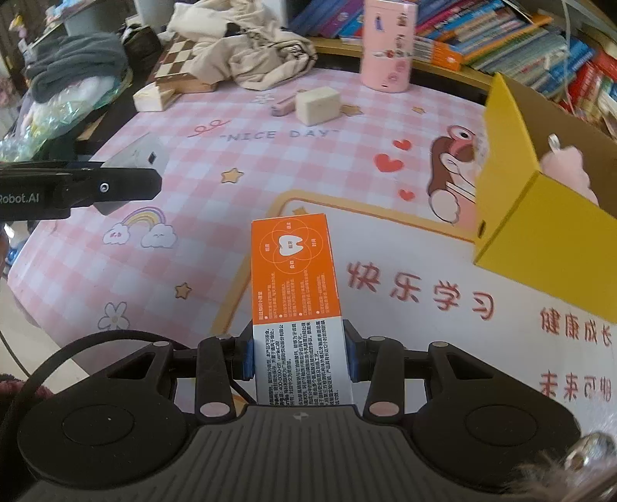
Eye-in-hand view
(1) What's the distance to the orange-and-white carton at 296,305 from the camera position? Answer in inches. Round it.
Solution: 5 inches
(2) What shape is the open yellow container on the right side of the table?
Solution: It is a rectangular box with straight sides.
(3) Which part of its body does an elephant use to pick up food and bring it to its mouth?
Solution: An elephant uses its trunk to pick up food and bring it to its mouth.
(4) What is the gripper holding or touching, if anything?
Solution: An orange-and-white box
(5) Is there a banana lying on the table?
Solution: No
